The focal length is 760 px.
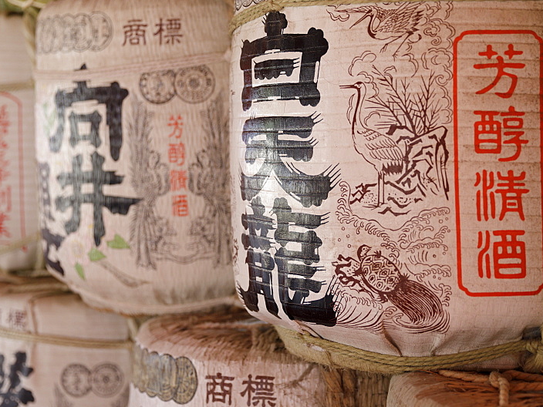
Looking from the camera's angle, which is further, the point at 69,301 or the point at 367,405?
the point at 69,301

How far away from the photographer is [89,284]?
1.08 m

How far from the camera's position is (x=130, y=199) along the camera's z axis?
1.03m

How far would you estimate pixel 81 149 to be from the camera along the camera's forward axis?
1054 millimetres

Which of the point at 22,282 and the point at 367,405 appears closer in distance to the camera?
the point at 367,405

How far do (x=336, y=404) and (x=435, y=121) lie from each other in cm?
37

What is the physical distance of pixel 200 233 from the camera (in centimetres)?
102

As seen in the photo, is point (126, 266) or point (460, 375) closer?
point (460, 375)

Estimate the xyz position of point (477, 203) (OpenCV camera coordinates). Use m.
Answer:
(0.19, 0.00, 0.68)

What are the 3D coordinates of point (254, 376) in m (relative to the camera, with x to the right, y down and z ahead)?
(-0.02, 0.20, 0.90)

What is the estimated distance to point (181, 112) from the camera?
1.01 meters

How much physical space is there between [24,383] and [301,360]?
20.6 inches

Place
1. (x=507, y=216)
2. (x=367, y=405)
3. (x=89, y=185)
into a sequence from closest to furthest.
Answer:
(x=507, y=216)
(x=367, y=405)
(x=89, y=185)

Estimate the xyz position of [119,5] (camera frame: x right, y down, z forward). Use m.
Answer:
(-0.20, -0.27, 1.03)

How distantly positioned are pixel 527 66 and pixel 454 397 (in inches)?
12.0

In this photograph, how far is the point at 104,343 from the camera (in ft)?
3.94

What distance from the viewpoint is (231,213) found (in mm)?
887

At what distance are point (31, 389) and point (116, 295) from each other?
25cm

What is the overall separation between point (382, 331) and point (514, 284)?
0.13 meters

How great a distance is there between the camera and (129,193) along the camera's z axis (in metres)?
1.03

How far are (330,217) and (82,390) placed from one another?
66 cm

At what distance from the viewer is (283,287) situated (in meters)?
0.76

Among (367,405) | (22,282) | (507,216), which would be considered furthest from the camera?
(22,282)
